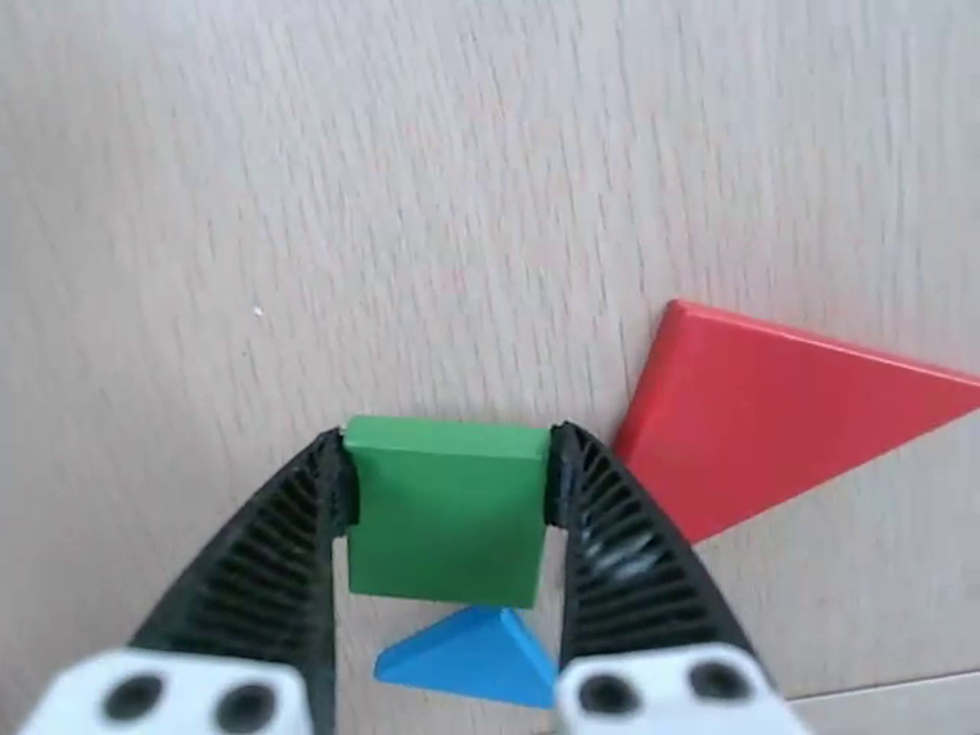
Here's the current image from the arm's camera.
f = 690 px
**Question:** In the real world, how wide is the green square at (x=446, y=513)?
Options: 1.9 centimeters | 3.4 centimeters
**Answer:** 3.4 centimeters

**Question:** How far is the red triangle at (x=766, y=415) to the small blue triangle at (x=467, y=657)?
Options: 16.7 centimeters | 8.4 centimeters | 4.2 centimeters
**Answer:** 8.4 centimeters

